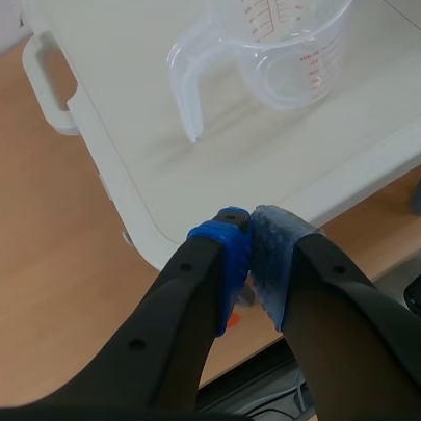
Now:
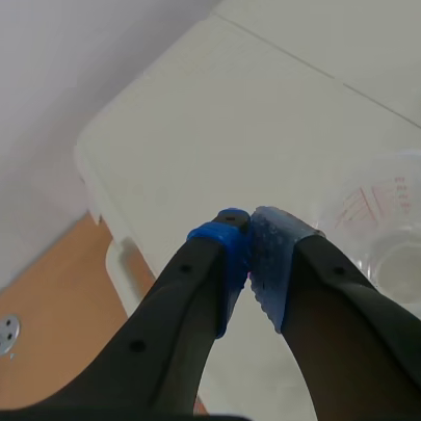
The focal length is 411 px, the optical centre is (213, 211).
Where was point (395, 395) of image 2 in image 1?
on the gripper
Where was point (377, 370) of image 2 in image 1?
on the gripper
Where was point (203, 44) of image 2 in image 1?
out of view
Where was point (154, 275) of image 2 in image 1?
[69, 65]
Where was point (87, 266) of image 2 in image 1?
[7, 98]
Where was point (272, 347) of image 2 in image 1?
[166, 126]
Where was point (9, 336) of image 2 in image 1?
out of view
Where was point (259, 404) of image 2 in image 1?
[146, 166]
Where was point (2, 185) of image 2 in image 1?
out of view
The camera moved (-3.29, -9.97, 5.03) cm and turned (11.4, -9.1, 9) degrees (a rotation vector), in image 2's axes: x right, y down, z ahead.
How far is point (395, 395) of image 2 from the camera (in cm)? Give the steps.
Same point in image 1: it moves with the camera, so can't triangulate
Estimated depth ≈ 6.4 cm
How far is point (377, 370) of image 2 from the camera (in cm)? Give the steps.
Same point in image 1: it moves with the camera, so can't triangulate
Estimated depth ≈ 6.9 cm
